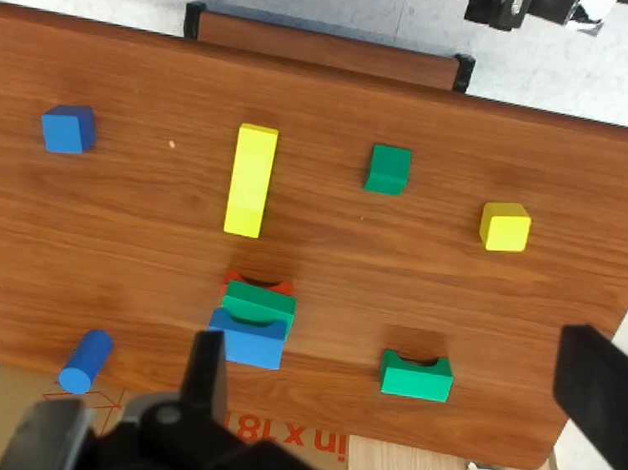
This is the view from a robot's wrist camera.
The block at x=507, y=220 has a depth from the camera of 46.8 centimetres.
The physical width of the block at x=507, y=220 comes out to 3.5 centimetres.
